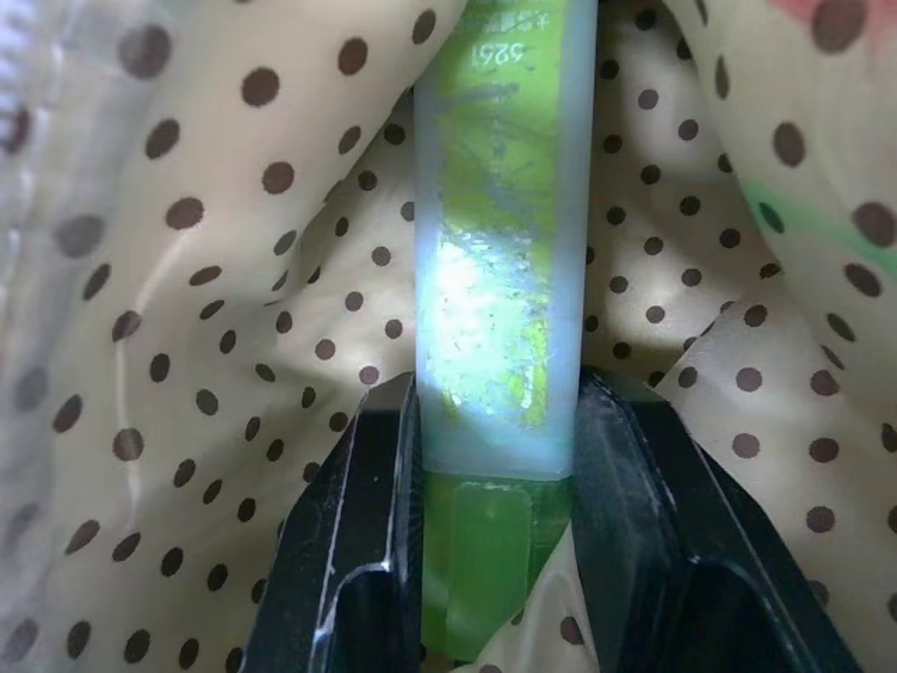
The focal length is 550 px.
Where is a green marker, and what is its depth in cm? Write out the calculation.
Position in the image: (502, 98)
Endpoints: (418, 324), (580, 332)
Size in the image = √((580 − 418)² + (332 − 324)²) = 162 px
Actual size ≈ 2.5 cm
Distance = focal length × actual size ÷ size in the image = 550 × 2.5 ÷ 162 = 8.5 cm
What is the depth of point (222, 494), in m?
0.092
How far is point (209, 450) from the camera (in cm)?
8.9
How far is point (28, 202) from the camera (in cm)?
6.5
